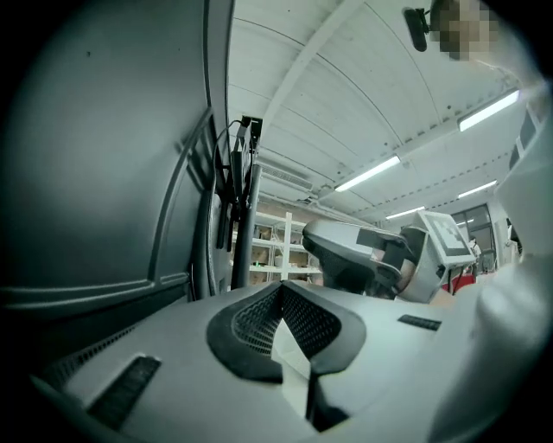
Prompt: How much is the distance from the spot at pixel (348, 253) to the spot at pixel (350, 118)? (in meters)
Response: 2.035 meters

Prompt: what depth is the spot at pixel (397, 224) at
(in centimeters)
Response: 415.4 centimeters

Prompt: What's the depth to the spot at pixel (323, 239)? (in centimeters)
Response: 13.6 centimeters

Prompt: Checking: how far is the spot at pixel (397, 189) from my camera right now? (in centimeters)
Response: 259.4 centimeters

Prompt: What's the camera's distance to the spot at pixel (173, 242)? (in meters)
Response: 0.169 meters

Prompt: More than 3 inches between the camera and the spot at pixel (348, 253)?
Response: Yes

